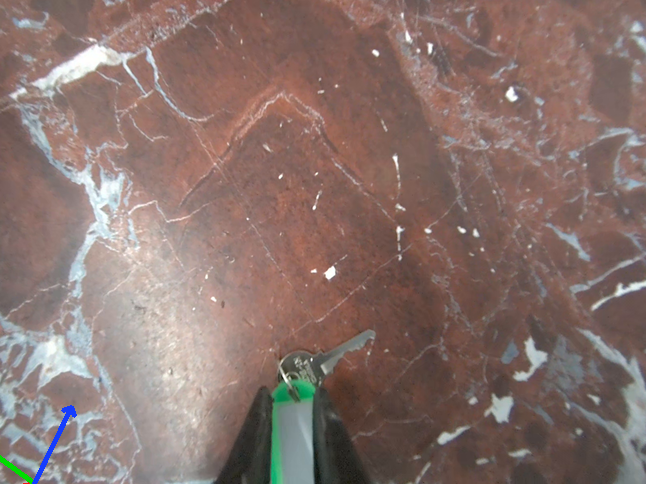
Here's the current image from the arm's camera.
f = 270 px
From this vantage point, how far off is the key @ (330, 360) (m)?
0.110
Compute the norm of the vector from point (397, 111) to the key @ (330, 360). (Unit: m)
0.106
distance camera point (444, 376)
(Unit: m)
0.116
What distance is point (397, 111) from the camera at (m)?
0.129
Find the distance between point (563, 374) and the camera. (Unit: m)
0.124
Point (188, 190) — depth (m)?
0.110
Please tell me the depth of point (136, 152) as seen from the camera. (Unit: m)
0.109
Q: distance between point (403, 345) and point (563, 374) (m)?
0.066
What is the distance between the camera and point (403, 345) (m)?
0.115
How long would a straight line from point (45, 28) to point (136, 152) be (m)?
0.072
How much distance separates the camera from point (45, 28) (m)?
0.110
